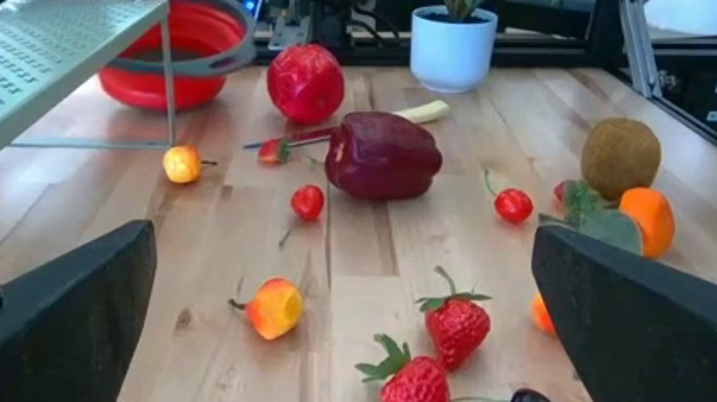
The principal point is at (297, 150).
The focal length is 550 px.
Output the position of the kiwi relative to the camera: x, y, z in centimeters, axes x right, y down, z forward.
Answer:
(25.0, 0.1, 42.0)
